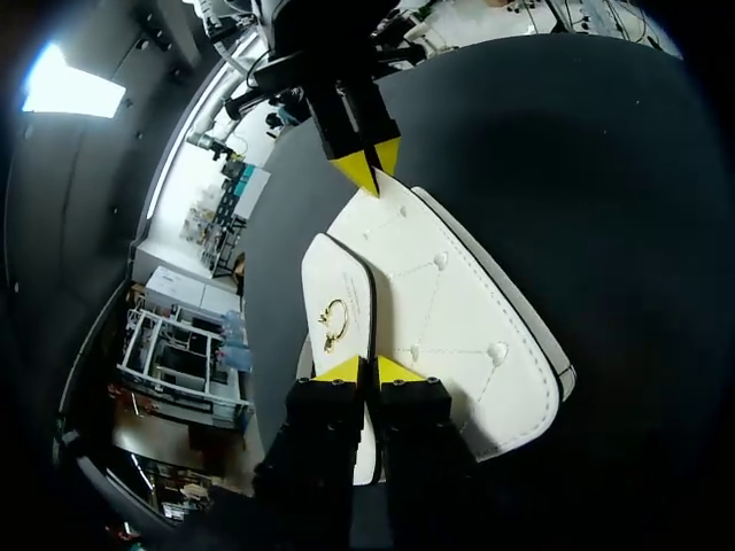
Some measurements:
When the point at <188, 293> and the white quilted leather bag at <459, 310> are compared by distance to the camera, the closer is the white quilted leather bag at <459, 310>.
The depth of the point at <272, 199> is 0.843 m.
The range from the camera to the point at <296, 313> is 0.333 m.
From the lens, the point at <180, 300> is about 3.317 m away.
